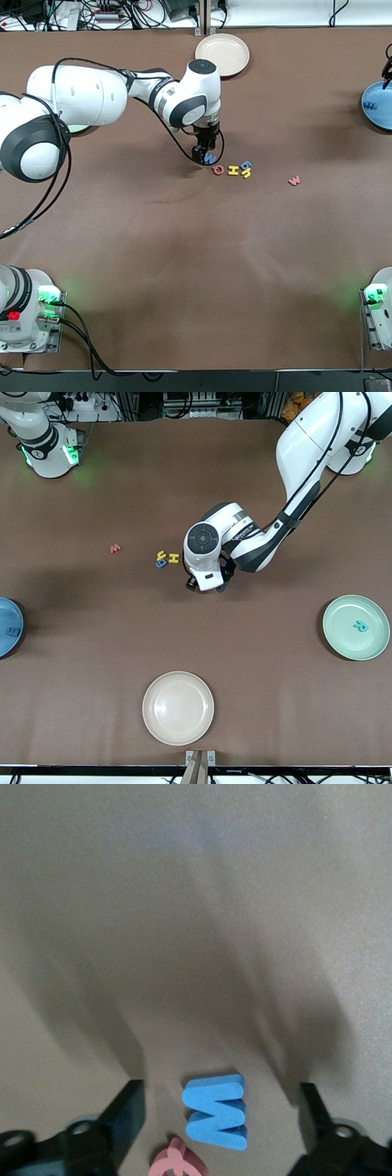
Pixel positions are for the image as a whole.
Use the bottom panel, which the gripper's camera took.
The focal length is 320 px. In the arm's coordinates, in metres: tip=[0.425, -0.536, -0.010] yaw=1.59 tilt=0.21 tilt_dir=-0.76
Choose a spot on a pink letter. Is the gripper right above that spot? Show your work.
Pink letter: pixel (174, 1163)
Going straight down, the gripper lands at: (222, 1102)
Offset right in the image ~ -0.025 m
Offset up in the image ~ -0.032 m
Image right, in the arm's axes = (cos(yaw), sin(yaw)) = (cos(1.59), sin(1.59)) = (-0.019, 1.000)
Image up, in the arm's axes = (-sin(yaw), cos(yaw)) = (-1.000, -0.019)
Move = offset right * image right + offset up * image up = -0.025 * (-0.019, 1.000) + (-0.032) * (-1.000, -0.019) = (0.032, -0.024) m
Target = tip + move = (0.425, -0.536) + (0.032, -0.024) = (0.457, -0.560) m
Distance to move = sqrt(0.032**2 + (-0.024)**2) = 0.040 m
Lined up (within 0.02 m)? 0.040 >= 0.02, so no
